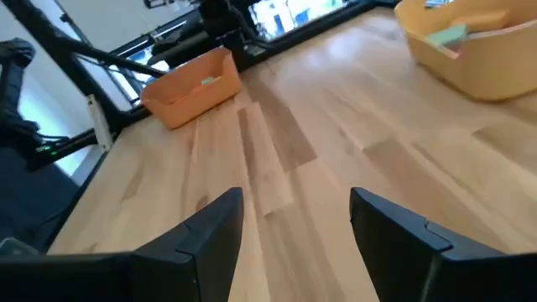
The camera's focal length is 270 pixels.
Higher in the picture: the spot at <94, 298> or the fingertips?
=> The fingertips
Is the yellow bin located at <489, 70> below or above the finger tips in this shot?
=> Above
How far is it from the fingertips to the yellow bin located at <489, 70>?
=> About 25.9 cm
